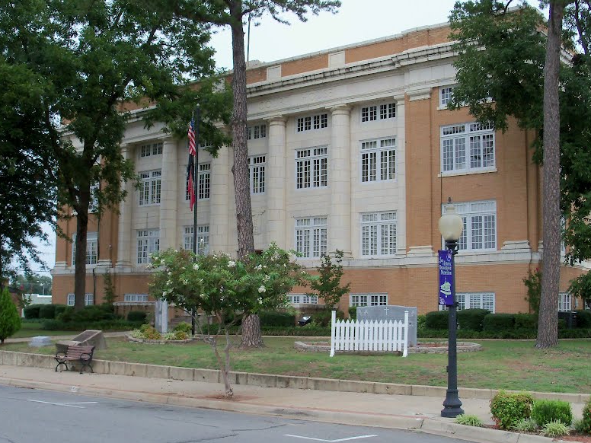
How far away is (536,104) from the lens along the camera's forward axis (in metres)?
28.0

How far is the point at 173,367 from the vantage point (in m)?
19.7

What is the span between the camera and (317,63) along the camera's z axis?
39.0 m

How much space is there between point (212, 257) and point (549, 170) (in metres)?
12.3

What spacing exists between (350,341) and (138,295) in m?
26.8

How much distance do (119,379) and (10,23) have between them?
736 inches

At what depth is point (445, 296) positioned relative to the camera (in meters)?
13.2

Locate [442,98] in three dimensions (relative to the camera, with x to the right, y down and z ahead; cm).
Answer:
(692, -578, 3453)

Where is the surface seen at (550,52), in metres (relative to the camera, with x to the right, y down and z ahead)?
(7.83, -5.19, 22.73)

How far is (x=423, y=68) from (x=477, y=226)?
788cm

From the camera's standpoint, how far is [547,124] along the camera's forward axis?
2264cm

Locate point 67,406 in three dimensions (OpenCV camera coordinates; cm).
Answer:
(-458, 371, 1439)

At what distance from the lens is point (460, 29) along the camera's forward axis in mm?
29068

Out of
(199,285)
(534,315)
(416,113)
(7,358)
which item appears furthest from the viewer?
(416,113)

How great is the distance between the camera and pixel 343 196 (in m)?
37.0

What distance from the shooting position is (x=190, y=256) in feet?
48.5

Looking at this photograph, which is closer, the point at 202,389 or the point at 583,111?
the point at 202,389

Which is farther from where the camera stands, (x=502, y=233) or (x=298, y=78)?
(x=298, y=78)

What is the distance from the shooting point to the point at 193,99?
120 ft

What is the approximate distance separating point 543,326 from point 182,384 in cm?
1092

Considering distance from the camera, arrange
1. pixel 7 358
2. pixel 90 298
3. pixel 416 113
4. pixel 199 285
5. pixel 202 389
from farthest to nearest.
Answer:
pixel 90 298 > pixel 416 113 > pixel 7 358 > pixel 202 389 > pixel 199 285

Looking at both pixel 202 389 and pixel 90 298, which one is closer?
pixel 202 389

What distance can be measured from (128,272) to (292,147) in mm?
13995
